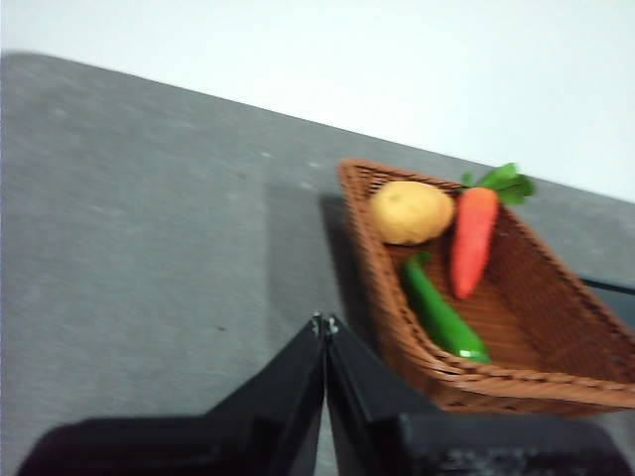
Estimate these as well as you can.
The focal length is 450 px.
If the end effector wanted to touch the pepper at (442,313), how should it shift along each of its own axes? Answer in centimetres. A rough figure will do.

8 cm to the right / 9 cm down / 17 cm forward

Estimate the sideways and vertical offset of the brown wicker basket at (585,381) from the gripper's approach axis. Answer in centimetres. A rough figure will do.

15 cm to the right / 10 cm down

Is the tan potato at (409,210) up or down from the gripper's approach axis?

down

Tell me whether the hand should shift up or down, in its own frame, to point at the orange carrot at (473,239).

down

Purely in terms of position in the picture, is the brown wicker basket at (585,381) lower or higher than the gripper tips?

lower

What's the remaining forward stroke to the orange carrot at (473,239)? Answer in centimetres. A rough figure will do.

roughly 28 cm

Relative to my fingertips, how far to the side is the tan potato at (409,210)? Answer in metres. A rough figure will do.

0.08 m to the right

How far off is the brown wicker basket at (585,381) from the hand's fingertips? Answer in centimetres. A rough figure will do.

roughly 21 cm

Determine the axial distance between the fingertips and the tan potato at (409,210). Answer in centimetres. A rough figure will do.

roughly 29 cm

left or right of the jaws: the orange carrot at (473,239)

right

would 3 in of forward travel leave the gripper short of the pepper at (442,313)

yes

